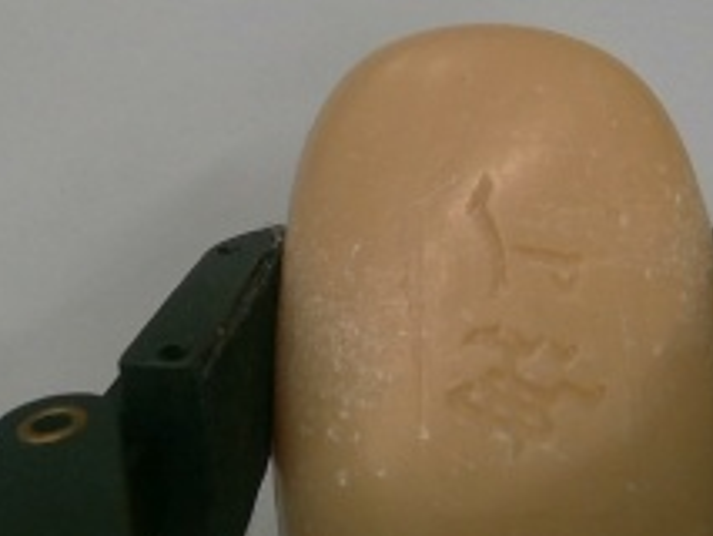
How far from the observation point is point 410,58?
0.303 ft

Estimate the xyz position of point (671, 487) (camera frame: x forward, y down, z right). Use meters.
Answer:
(0.072, 0.022, 0.032)

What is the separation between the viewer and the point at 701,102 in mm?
195

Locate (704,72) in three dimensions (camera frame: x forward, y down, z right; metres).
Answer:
(0.200, -0.057, 0.101)

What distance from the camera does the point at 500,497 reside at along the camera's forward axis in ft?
0.23

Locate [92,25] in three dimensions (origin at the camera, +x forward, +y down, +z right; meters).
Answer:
(0.222, -0.073, -0.079)

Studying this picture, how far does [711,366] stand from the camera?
0.08m

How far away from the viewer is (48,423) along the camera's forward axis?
0.230 feet

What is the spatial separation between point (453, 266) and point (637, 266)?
20mm

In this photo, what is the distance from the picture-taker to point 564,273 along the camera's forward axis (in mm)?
76

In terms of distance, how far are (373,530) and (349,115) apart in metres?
0.05

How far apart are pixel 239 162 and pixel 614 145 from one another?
0.13 metres

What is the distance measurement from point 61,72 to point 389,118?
0.16 metres

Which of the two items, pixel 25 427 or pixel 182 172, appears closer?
pixel 25 427

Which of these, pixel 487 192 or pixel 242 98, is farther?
pixel 242 98

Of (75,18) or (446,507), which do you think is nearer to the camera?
(446,507)

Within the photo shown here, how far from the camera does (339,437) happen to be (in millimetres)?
76

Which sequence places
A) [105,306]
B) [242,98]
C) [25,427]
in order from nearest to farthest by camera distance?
[25,427]
[105,306]
[242,98]

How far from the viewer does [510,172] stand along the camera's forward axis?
0.263ft

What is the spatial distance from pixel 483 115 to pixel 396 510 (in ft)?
0.15

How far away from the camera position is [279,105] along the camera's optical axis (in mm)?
204

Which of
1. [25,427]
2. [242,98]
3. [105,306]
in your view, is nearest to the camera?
[25,427]

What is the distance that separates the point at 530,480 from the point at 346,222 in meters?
0.03
